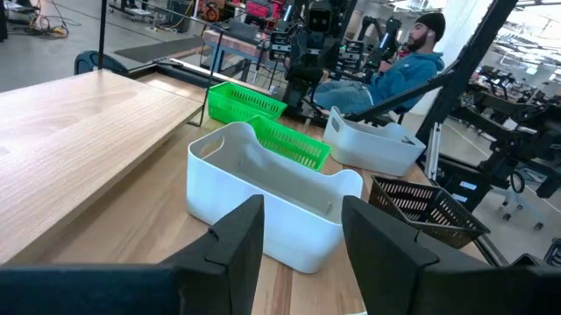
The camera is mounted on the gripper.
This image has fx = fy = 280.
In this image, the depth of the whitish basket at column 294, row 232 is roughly 0.29 m.
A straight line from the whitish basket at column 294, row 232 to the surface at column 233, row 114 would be 0.35 m long.
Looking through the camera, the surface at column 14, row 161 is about 0.26 m away.
